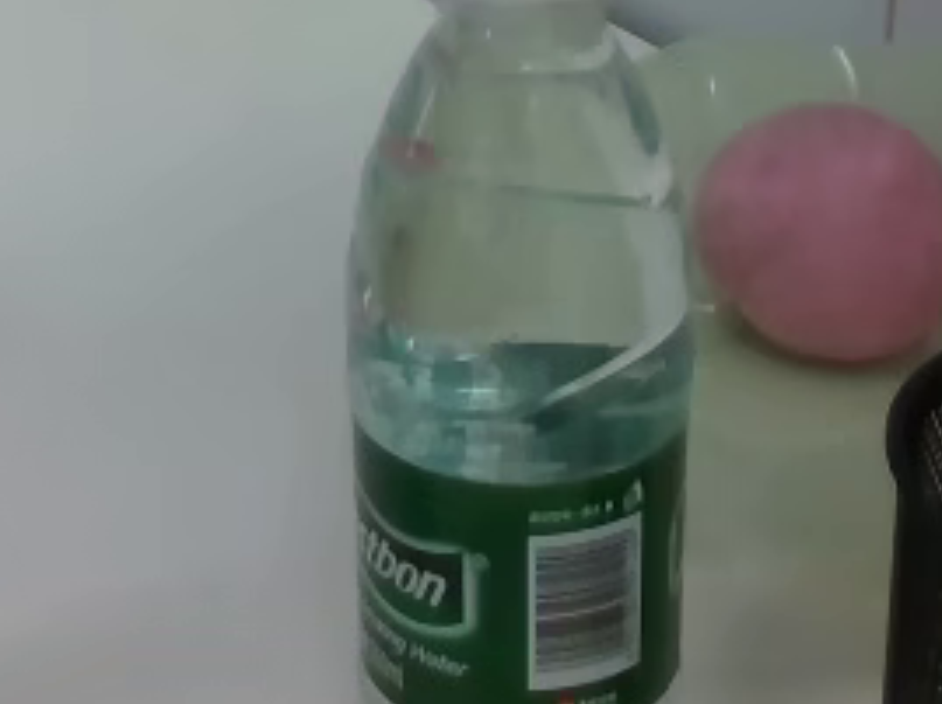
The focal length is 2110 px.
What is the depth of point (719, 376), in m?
0.528
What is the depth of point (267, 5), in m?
0.790
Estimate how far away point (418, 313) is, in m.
0.348
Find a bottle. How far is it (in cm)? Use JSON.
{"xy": [516, 250], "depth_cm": 34.3}
